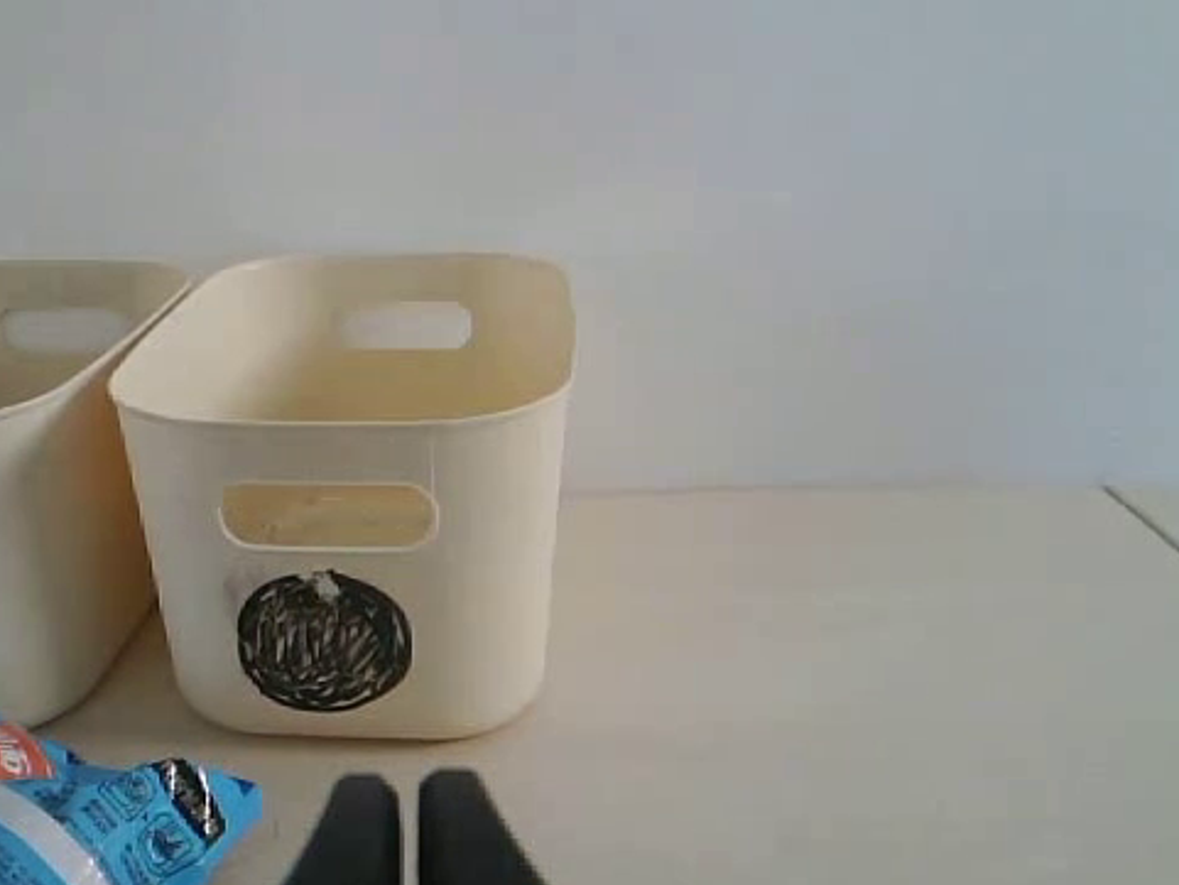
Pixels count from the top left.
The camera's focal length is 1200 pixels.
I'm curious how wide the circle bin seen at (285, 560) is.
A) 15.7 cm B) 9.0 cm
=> A)
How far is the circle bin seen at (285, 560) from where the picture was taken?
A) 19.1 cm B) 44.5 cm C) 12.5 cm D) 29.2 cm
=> B)
